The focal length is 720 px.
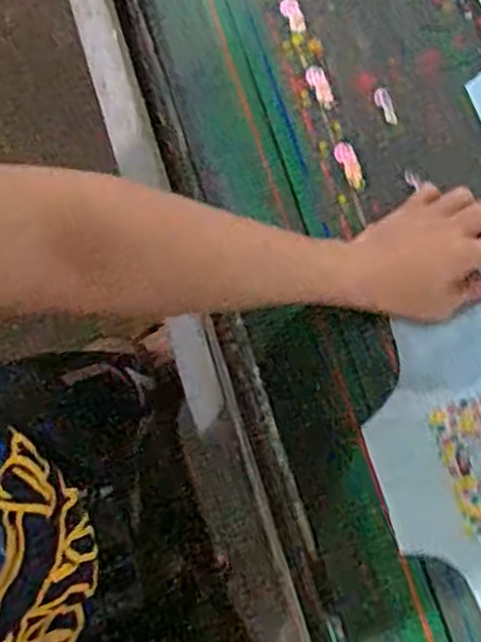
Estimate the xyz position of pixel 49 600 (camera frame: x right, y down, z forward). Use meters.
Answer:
(-0.112, 0.165, 0.466)

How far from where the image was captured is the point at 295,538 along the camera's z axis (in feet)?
1.92

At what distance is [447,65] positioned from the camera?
0.61 m

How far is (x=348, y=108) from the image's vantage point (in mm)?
613

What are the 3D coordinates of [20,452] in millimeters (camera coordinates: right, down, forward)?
(-120, 70, 421)

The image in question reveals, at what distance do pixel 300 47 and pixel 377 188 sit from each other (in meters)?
0.15

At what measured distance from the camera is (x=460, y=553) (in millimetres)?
559

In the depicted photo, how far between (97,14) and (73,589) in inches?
20.09

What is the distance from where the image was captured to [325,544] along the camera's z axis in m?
0.58

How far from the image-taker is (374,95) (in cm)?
61.0

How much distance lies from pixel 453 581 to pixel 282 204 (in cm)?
33.0

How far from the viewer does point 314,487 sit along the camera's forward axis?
1.910 ft

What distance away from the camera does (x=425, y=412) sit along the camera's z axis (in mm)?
574

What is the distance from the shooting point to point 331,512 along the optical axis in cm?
58.2

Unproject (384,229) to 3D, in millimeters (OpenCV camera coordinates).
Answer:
(118, -75, 571)
